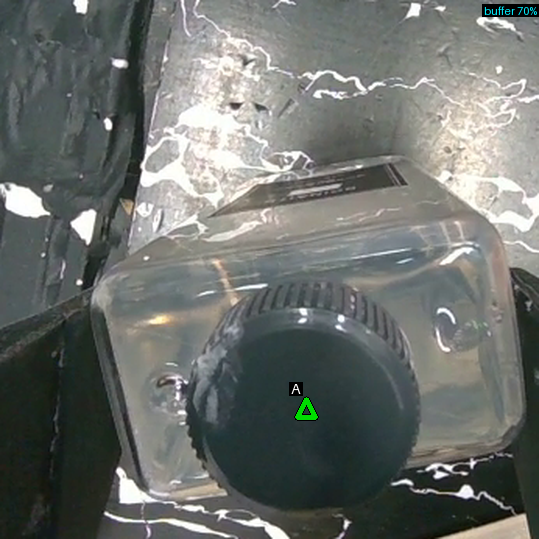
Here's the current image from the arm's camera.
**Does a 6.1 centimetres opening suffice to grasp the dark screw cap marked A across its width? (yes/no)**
Yes.

